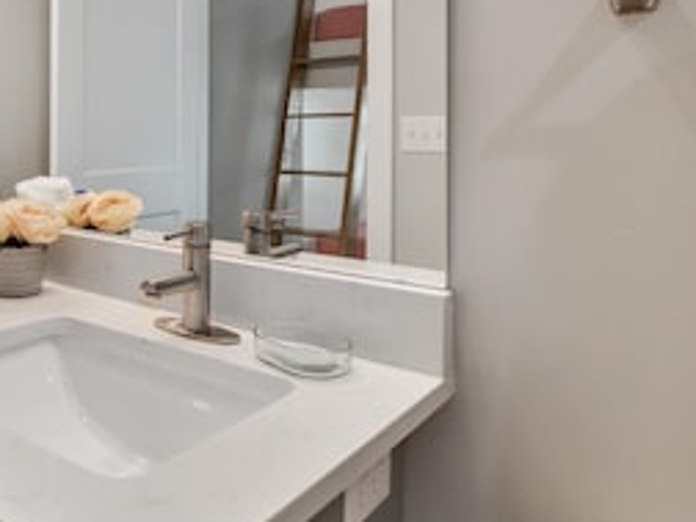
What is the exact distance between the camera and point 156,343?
38.1 inches

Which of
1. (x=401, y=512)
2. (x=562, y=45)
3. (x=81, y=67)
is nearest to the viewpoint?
(x=562, y=45)

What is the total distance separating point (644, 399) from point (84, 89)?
955 millimetres

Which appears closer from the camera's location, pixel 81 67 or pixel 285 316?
pixel 285 316

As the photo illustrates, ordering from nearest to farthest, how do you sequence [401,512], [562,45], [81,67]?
[562,45]
[401,512]
[81,67]

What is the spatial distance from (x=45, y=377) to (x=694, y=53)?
884mm

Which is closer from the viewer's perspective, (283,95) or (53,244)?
(283,95)

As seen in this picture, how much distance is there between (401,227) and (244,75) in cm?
33

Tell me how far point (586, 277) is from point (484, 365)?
158 mm

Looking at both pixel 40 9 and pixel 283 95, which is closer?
pixel 283 95

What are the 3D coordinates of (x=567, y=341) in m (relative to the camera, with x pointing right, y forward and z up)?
(0.22, 0.91, -0.08)

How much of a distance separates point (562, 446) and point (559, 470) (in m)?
0.03

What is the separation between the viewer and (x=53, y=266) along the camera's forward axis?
4.12ft

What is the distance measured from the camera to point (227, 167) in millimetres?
1111

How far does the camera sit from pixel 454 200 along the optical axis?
0.93 metres

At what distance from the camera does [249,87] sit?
1071 millimetres

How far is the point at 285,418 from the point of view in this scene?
2.59 ft

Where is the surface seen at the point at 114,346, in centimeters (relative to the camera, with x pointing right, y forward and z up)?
(-34, 100, -12)

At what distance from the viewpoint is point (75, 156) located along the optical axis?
1.26 m

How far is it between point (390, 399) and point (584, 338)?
0.72 feet

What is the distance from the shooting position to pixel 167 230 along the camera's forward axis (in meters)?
1.20

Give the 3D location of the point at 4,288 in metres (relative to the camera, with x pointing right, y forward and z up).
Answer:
(-0.58, 1.14, -0.06)

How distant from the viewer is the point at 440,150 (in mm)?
935
